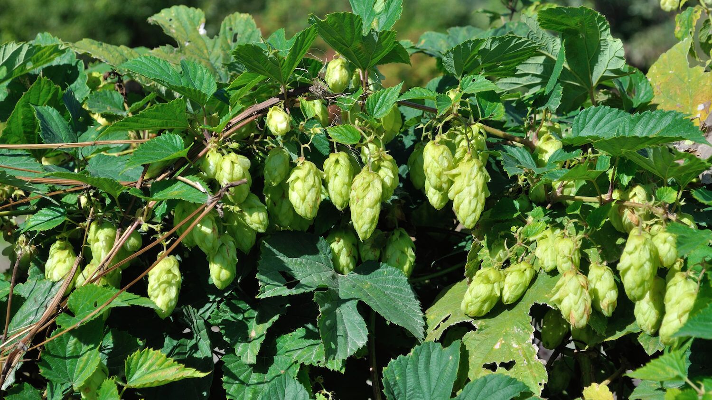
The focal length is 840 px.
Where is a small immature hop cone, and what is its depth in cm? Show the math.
Location: (469, 190)
Edge pixels: (468, 228), (471, 153)
Size in the image = √((471 − 468)² + (228 − 153)²) = 75 px
Real size ≈ 4.3 cm
Depth = focal length × real size ÷ size in the image = 840 × 4.3 ÷ 75 = 48.2 cm
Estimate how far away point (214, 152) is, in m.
0.488
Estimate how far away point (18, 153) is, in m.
0.556
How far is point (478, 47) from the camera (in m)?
0.522
